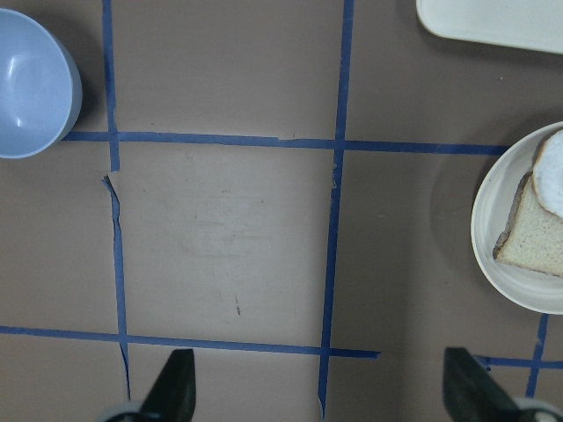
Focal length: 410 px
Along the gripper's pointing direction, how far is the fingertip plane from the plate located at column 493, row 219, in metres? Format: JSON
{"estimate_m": 0.27}
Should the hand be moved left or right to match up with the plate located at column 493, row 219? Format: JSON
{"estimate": "right"}
